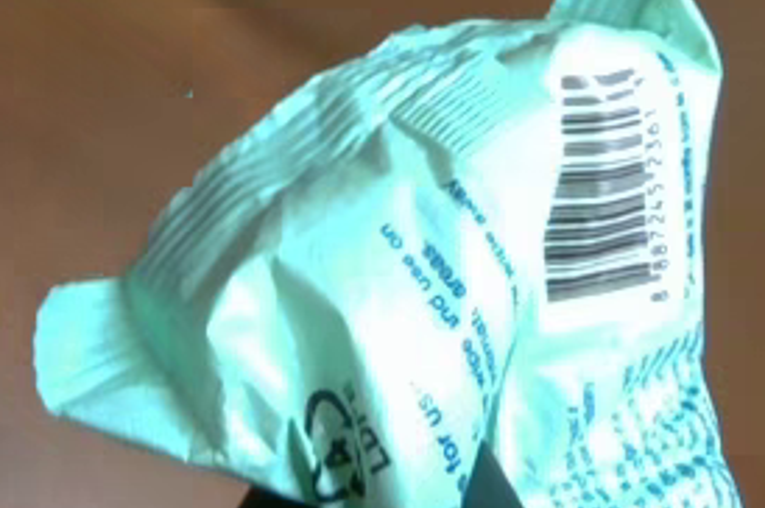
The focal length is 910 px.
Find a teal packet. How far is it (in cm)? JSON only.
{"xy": [411, 288], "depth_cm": 8.2}
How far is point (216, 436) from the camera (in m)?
0.08
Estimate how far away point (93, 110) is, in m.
0.55
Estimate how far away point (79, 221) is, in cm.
51.7
